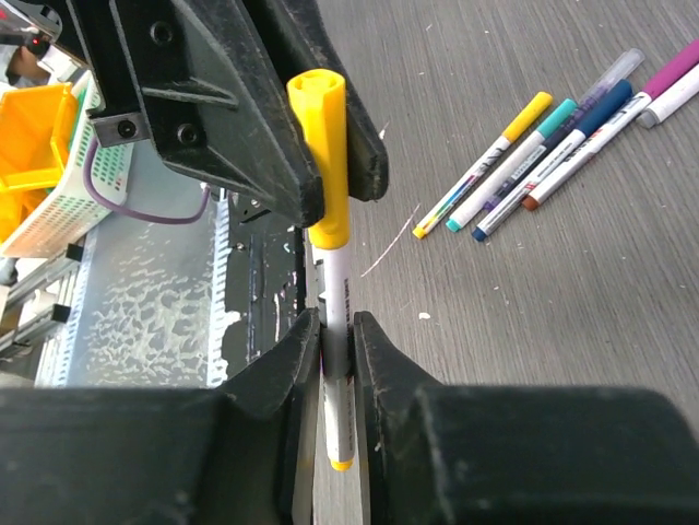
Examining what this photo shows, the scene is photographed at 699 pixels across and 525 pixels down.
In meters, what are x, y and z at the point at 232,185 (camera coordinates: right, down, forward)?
(-0.032, -0.024, 0.124)

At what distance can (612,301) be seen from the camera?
254mm

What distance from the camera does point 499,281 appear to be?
0.300 meters

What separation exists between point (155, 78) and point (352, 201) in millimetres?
290

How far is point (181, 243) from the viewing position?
1.876 feet

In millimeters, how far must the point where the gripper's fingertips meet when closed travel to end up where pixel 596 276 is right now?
196

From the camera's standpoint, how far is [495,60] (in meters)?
0.363

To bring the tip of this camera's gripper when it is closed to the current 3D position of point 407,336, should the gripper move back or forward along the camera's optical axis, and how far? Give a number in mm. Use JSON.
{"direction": "forward", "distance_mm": 179}

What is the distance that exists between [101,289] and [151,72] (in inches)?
25.42

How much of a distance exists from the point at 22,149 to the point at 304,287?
25.66 inches

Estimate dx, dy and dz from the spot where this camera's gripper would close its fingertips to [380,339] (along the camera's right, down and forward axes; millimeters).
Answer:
(12, 1, -38)

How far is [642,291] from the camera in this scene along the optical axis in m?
0.247

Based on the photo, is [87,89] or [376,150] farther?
[87,89]

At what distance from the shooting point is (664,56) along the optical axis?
0.924ft

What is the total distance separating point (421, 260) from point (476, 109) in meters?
0.137

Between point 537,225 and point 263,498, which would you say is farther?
point 537,225

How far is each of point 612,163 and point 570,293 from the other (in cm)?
9.2

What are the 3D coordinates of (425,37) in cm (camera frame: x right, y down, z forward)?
(8.1, -22.8, 42.3)

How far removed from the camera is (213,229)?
1.759ft

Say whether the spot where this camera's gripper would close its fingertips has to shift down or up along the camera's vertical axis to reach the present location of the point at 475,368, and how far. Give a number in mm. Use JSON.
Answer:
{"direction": "down", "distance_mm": 50}

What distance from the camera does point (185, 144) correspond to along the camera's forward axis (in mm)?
142

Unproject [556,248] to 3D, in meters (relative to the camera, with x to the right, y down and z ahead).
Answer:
(0.141, -0.012, 0.284)

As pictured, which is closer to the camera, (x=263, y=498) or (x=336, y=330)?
(x=263, y=498)

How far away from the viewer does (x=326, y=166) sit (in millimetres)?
98

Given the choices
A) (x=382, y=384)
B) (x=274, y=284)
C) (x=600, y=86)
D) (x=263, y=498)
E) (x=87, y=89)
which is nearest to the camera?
(x=263, y=498)

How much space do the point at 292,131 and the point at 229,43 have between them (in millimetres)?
26

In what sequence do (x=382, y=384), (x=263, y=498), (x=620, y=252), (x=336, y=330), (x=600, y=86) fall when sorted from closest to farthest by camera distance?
(x=263, y=498), (x=382, y=384), (x=336, y=330), (x=620, y=252), (x=600, y=86)
